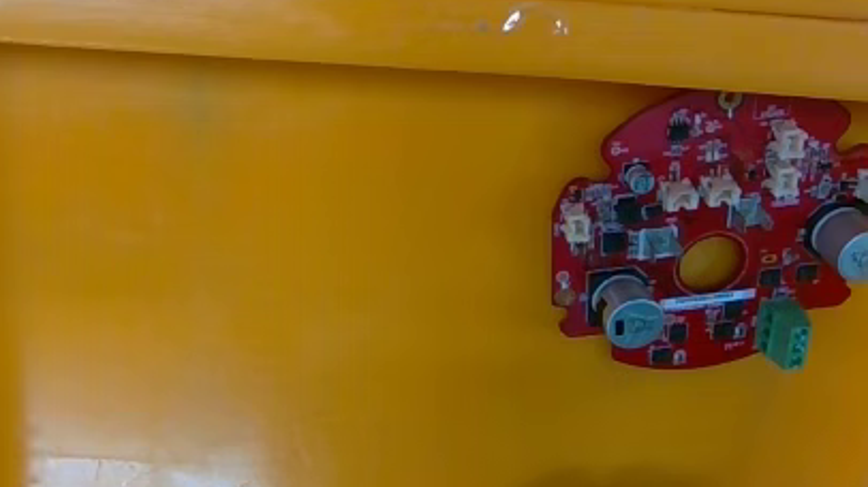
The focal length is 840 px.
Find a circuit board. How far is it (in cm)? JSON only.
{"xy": [755, 174], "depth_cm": 22.3}
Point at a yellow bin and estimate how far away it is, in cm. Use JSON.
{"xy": [199, 186], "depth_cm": 23.7}
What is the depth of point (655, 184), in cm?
22.4
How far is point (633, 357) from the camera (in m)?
0.253
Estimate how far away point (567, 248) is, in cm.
23.4
